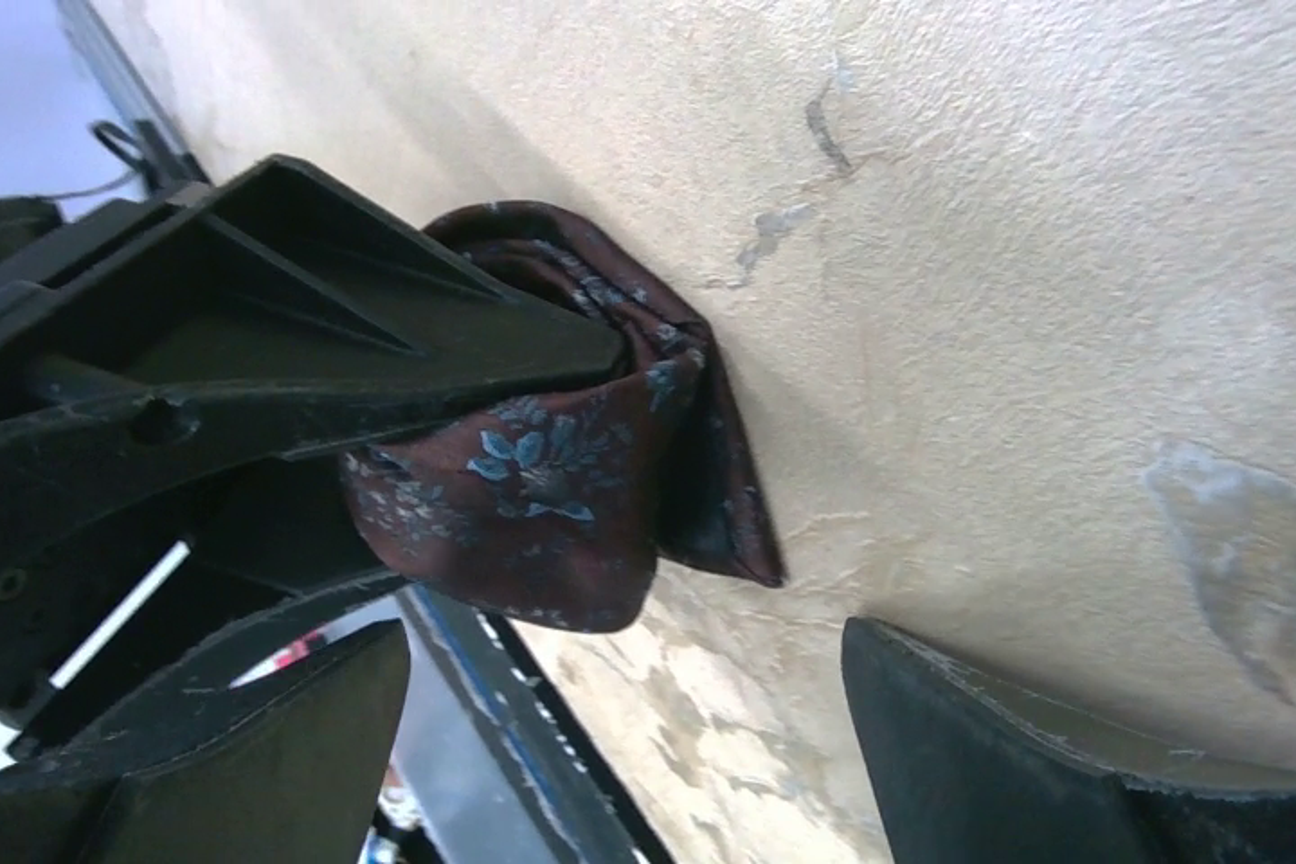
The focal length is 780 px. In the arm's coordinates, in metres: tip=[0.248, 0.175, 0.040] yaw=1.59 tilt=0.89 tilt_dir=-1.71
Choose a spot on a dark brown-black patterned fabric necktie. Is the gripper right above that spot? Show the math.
Dark brown-black patterned fabric necktie: pixel (549, 486)
Where the gripper would land: (739, 558)
Error right in the image ≈ -0.013 m
Error up in the image ≈ 0.029 m
Image right, in the arm's axes = (cos(yaw), sin(yaw)) = (cos(1.59), sin(1.59)) = (-0.019, 1.000)
Image up, in the arm's axes = (-sin(yaw), cos(yaw)) = (-1.000, -0.019)
Move = error right × image right + error up × image up = -0.013 × (-0.019, 1.000) + 0.029 × (-1.000, -0.019) = (-0.029, -0.014) m
Goal = tip + move = (0.248, 0.175) + (-0.029, -0.014) = (0.219, 0.161) m
Length of the move = √((-0.029)² + (-0.014)²) = 0.032 m
Lined up (within 0.02 m)? 0.032 ≥ 0.02, so no
